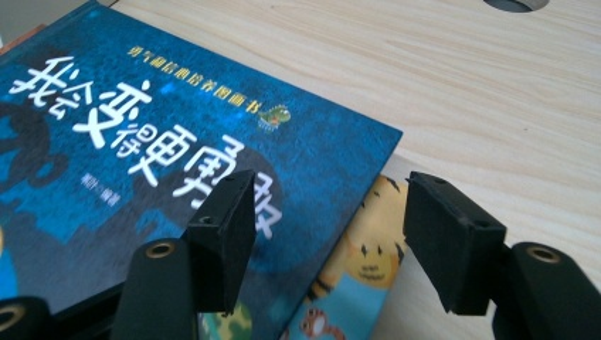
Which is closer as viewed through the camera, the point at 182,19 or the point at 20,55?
the point at 20,55

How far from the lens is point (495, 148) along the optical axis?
168 mm

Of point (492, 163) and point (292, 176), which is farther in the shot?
point (492, 163)

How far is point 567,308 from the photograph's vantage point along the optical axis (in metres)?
0.050

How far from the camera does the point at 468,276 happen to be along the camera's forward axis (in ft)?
0.224

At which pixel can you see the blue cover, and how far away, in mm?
(176, 163), 131 mm

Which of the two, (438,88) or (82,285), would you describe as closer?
(82,285)

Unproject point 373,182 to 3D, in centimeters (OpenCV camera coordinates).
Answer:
(3.0, 0.5, 12.5)

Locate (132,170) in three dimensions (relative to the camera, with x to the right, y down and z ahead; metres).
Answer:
(-0.071, 0.000, 0.130)

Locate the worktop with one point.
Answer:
(496, 106)

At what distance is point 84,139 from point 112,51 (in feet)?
0.209

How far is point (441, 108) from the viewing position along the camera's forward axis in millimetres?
184

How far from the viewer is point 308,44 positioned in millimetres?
223

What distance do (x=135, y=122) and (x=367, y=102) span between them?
130 mm

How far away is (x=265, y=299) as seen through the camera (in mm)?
103

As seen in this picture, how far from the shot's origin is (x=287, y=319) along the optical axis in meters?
0.100

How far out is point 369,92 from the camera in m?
0.195

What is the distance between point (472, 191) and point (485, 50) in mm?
110

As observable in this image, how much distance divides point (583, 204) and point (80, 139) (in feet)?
0.787
